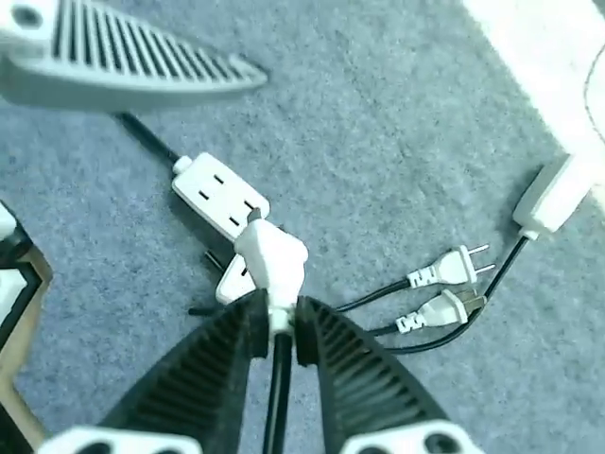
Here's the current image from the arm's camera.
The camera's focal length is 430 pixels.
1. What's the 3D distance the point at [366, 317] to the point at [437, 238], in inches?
About 2.6 inches apart.
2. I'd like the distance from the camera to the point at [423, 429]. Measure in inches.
It's about 3.1 inches away.
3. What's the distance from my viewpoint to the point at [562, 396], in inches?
Looks like 10.5 inches.
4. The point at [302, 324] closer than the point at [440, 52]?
yes
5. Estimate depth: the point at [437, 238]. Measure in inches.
Roughly 10.4 inches from the viewpoint.
